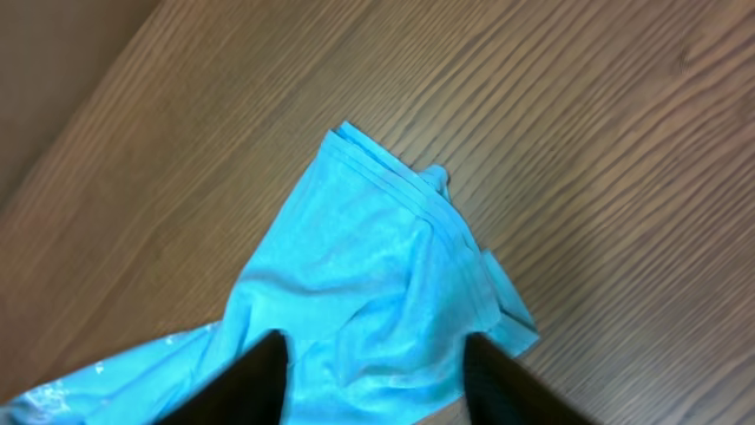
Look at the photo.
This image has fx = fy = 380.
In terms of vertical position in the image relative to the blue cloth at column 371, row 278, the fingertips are further down.
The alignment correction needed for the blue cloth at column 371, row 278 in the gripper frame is 0.2 in to the left and 4.2 in down.
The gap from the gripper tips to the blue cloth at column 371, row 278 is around 8.5 in.
